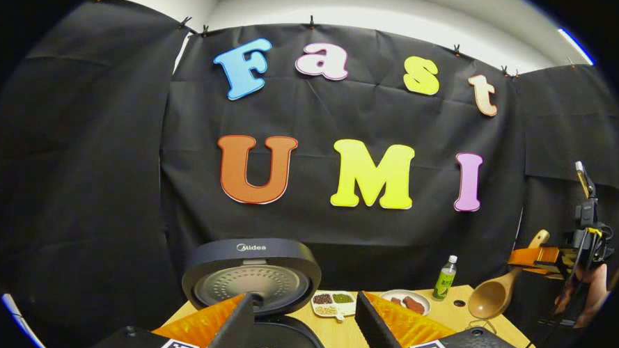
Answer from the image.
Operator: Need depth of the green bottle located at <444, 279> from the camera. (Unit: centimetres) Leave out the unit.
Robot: 57.1
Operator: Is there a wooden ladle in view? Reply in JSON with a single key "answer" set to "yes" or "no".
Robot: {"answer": "yes"}
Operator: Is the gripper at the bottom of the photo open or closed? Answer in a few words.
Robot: It is open.
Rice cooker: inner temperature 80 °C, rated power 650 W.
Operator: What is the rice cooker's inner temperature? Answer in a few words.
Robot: 80 °C
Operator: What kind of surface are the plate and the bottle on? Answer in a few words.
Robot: A light wooden table.
